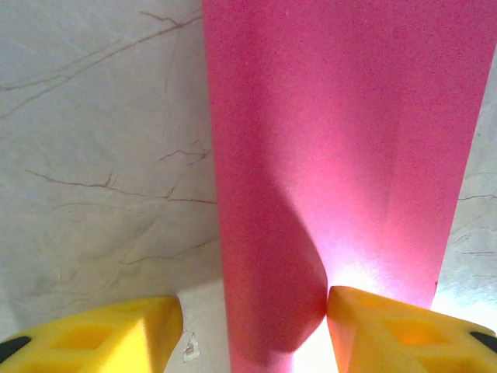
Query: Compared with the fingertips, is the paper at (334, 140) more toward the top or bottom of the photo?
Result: top
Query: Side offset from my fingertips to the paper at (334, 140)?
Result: right 24 mm
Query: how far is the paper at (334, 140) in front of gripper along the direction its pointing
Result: about 12 mm
